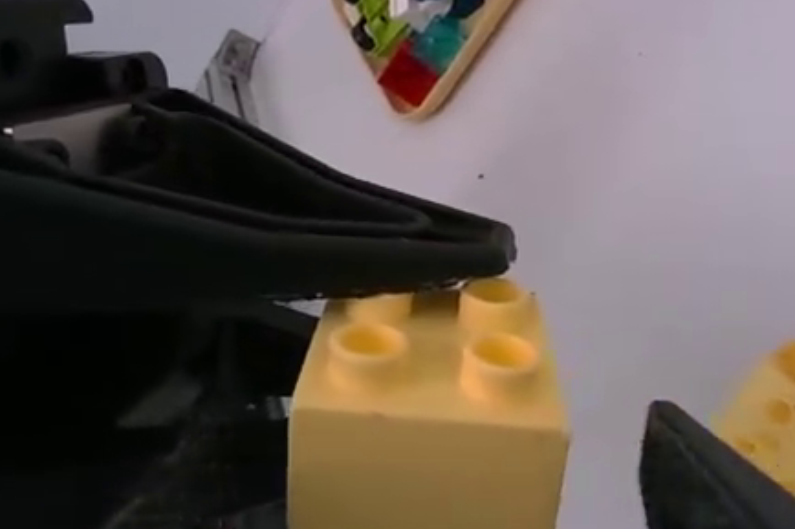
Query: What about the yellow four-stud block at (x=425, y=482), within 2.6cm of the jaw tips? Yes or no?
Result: yes
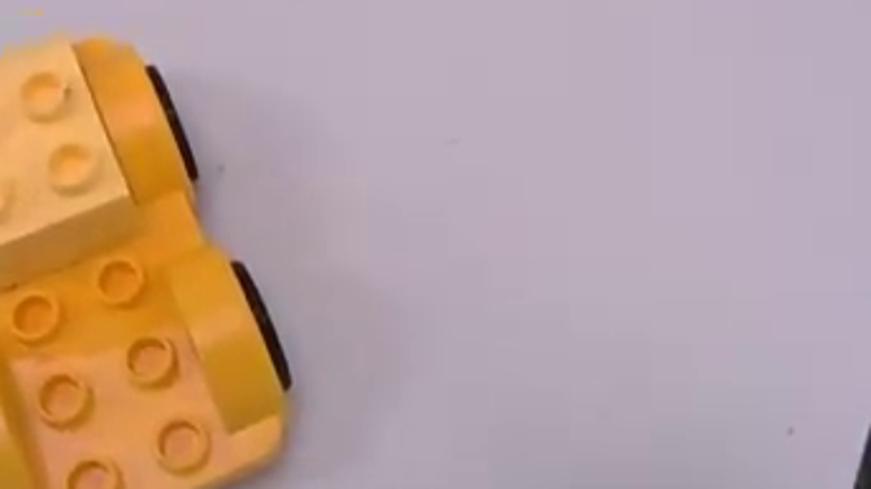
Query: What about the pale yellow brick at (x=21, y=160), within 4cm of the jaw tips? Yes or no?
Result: no
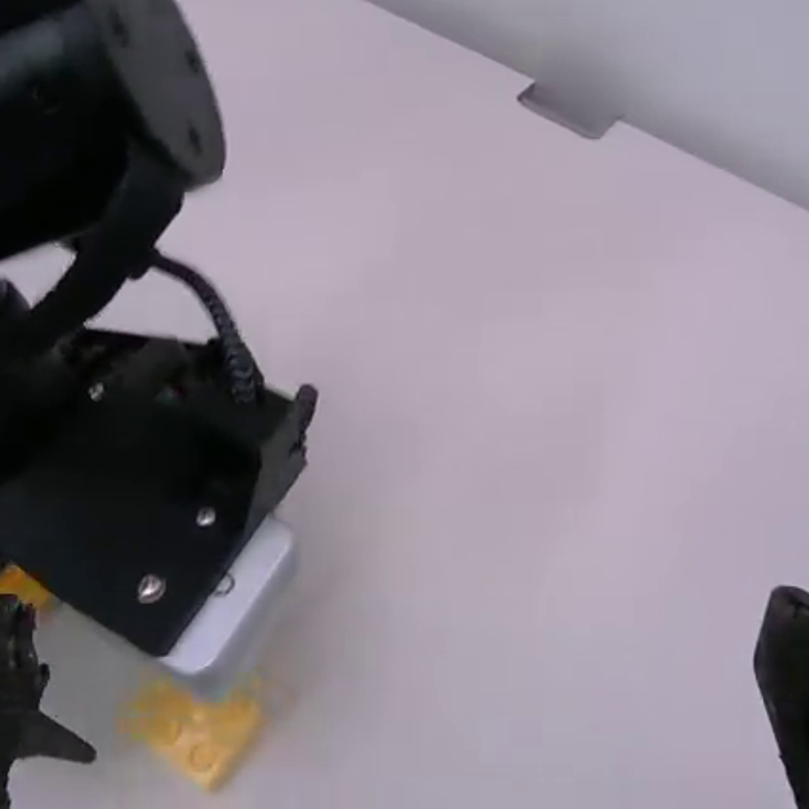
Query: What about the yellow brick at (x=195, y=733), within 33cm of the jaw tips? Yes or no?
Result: yes
